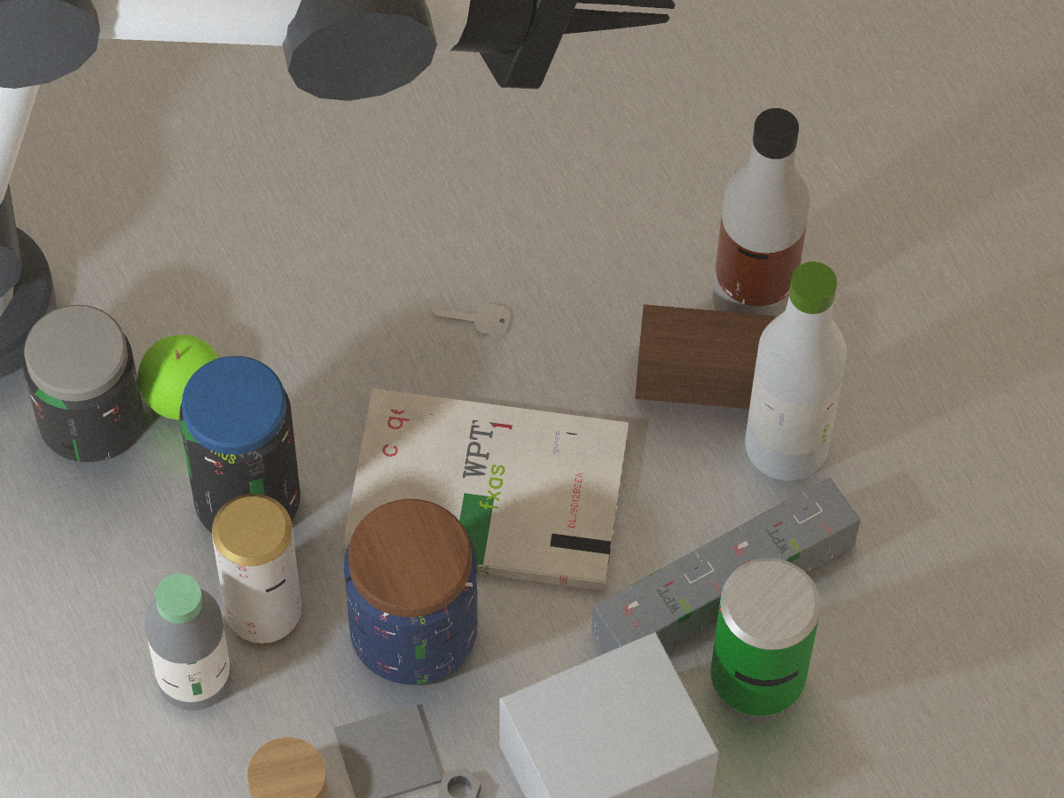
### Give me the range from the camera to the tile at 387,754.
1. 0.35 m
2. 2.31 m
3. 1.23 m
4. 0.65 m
2.

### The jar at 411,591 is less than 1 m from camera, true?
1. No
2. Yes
1.

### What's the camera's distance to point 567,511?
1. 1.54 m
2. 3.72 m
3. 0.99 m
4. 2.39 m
4.

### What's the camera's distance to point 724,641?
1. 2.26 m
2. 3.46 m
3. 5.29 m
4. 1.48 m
1.

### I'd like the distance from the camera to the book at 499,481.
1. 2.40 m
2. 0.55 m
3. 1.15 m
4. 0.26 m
1.

